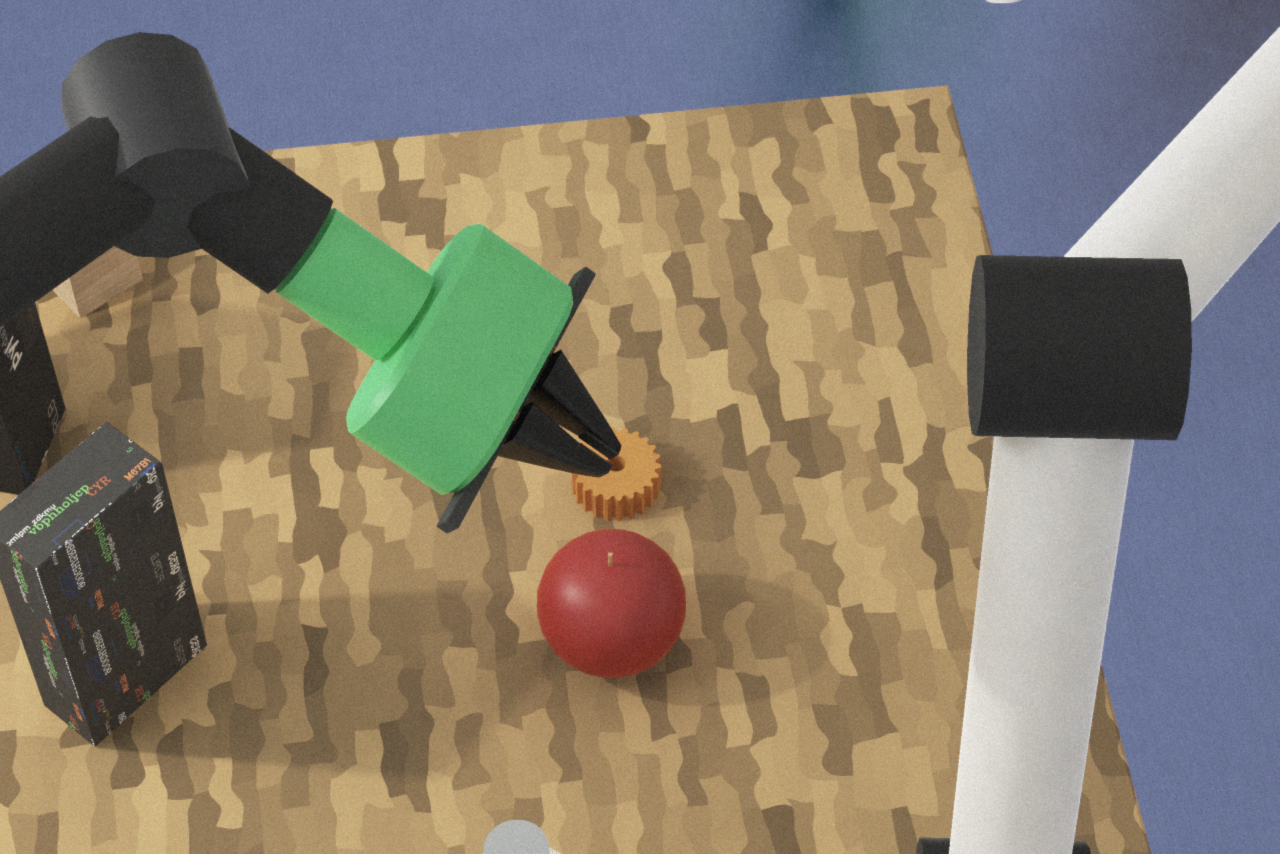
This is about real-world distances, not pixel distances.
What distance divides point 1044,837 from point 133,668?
0.522 metres

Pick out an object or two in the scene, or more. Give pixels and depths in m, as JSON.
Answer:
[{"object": "gear", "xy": [623, 480], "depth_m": 1.565}]

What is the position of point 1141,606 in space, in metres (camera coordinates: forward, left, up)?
(2.467, -0.452, -0.162)

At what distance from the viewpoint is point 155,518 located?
1409mm

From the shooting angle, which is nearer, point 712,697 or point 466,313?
point 466,313

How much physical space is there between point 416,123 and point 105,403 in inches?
48.79

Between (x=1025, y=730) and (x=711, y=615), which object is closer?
(x=1025, y=730)

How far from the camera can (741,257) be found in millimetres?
1691

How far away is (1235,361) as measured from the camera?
2.634 metres

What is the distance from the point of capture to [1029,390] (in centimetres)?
104.6

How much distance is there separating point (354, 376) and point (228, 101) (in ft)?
4.177

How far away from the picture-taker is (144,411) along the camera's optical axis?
1623 mm

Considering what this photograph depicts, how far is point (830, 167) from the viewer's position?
173.5 cm

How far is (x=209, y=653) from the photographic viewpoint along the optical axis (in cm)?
152.2

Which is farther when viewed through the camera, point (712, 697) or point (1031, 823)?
point (712, 697)

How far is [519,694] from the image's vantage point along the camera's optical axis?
150.5 centimetres

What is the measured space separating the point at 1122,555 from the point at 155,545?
4.206 feet

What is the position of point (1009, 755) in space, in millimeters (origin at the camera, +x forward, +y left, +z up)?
(1185, -160, -142)
